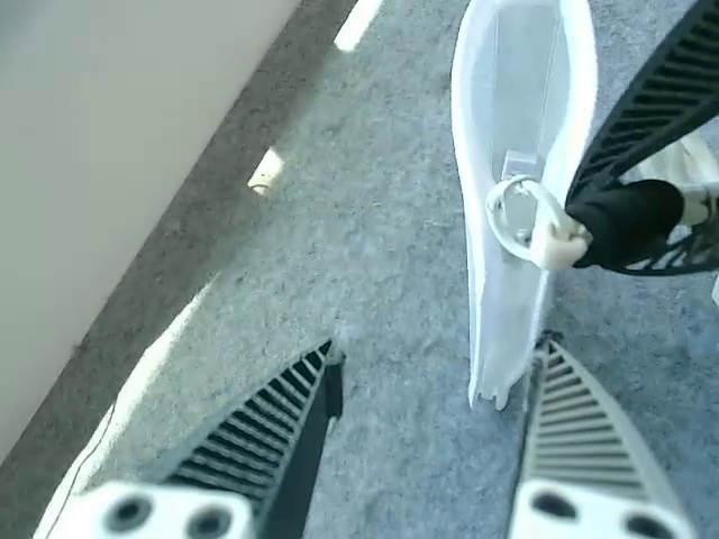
From the camera, how far is point column 23, row 99?
Answer: Somewhere near 421 millimetres.
Length of the straight line joining point column 443, row 49 and point column 175, row 312?
Answer: roughly 329 millimetres
Of point column 422, row 183 and point column 175, row 312, which is a longer way from the camera?
Answer: Point column 175, row 312, I'd say.
Give the depth of point column 214, row 300 relative to the camera.
Answer: That's 447 millimetres.
